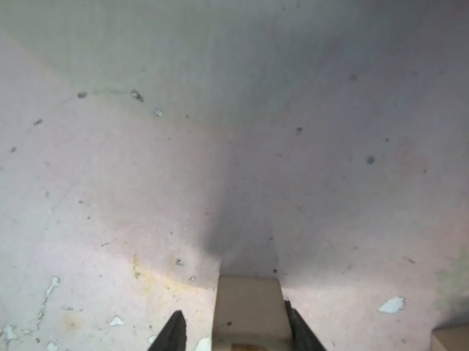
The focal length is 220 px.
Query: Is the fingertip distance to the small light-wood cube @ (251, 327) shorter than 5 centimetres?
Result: Yes
